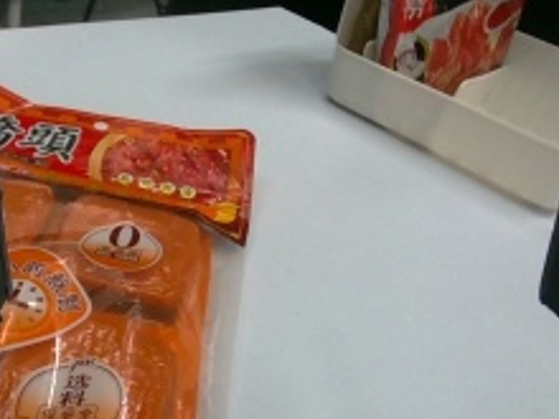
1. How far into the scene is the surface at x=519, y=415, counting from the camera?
Around 25.8 centimetres.
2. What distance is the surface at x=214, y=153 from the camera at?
Around 32.6 centimetres.
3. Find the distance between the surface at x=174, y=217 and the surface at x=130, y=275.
Around 5.2 centimetres.
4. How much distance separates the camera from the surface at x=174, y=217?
Around 26.6 centimetres.
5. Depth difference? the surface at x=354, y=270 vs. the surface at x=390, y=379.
Around 5.6 centimetres.
